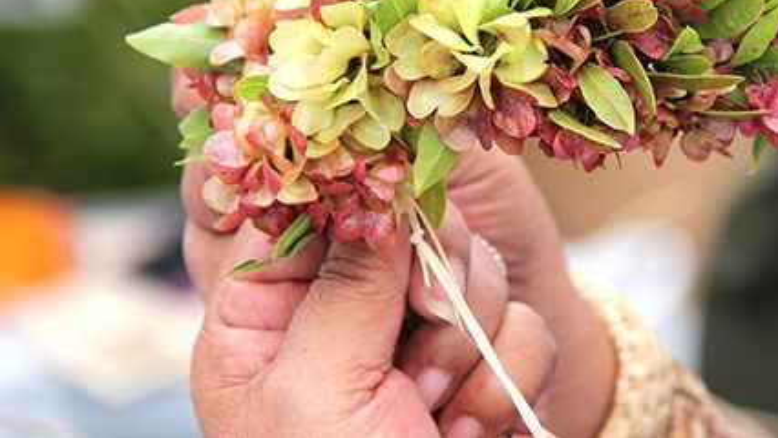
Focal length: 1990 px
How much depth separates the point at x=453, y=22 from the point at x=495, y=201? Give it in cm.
16.6 cm

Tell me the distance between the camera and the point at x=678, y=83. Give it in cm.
66.8 cm

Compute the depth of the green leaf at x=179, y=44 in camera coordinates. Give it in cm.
71.2 cm

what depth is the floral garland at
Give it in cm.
65.1 cm

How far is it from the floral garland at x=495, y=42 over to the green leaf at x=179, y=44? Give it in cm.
13.0 cm

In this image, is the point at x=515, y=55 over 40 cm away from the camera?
yes

